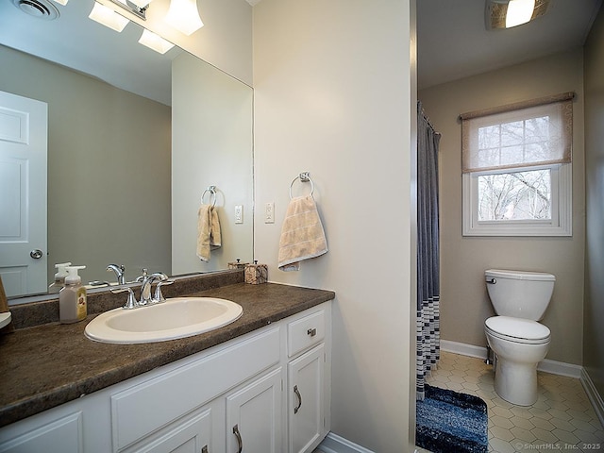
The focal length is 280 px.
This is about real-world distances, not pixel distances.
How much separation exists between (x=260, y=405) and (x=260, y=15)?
83.8 inches

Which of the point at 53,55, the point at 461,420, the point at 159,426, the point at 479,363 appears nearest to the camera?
the point at 159,426

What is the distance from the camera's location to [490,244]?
7.85 feet

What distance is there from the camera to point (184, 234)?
1450mm

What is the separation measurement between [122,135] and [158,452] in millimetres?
1168

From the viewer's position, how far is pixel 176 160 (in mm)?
1415

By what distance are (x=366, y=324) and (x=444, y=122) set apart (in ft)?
7.16

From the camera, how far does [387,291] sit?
4.21ft

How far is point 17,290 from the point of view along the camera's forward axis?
92cm

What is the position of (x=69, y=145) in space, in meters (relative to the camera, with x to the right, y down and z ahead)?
(-0.89, -0.31, 1.05)

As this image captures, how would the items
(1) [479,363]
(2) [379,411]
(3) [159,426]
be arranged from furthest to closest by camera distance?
(1) [479,363], (2) [379,411], (3) [159,426]

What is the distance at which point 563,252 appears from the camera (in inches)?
83.7

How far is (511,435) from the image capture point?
150 cm

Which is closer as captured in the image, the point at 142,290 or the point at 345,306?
the point at 142,290

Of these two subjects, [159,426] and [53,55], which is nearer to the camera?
[159,426]

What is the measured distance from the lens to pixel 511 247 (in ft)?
7.57

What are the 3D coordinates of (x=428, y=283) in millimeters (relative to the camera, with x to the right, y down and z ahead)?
(904, 407, 1962)

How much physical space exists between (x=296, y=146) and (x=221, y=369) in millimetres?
1164

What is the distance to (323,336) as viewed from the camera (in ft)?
4.50

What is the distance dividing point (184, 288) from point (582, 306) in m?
2.79

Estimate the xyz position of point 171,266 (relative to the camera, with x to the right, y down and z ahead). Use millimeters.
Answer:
(-652, 200, 1373)

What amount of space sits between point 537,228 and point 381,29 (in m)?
2.01

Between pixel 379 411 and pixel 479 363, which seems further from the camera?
pixel 479 363
